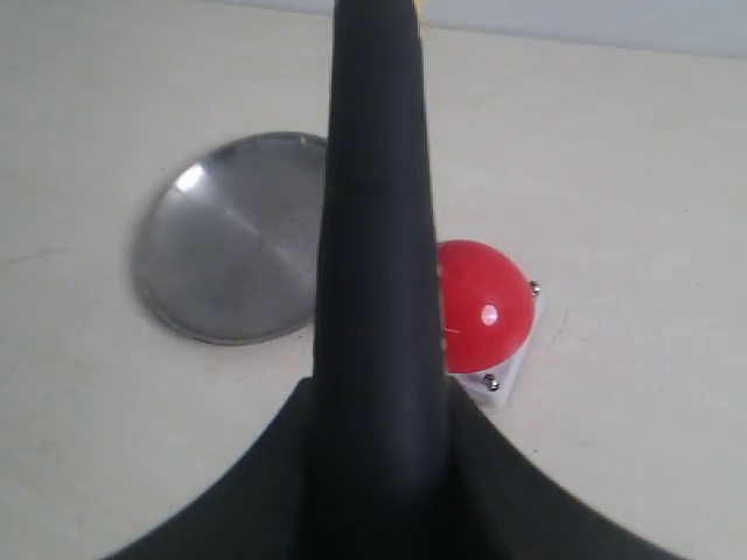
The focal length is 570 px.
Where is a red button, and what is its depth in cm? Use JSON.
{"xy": [486, 292], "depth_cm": 33.4}
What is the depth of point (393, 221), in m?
0.093
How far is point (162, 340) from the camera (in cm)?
44.2
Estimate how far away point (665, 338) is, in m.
0.363
